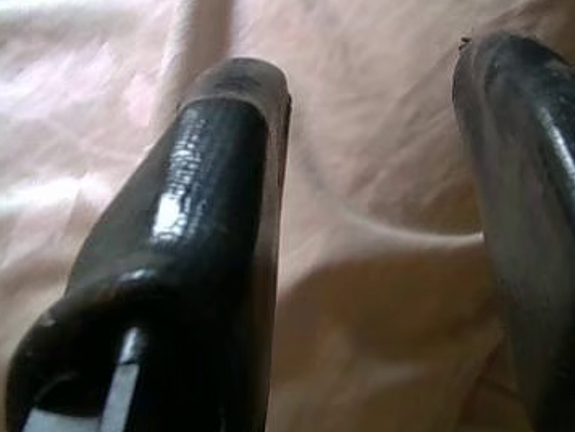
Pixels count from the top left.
viewer distance to the surface at column 359, row 131: 245 millimeters
3D distance between the surface at column 465, row 238 and the surface at column 70, row 220: 145 millimeters
the surface at column 465, row 238 depth value: 234 millimeters
3D distance between the surface at column 414, row 156 and the surface at column 419, row 7: 81 millimeters
the surface at column 414, row 156 camera depth: 241 millimeters
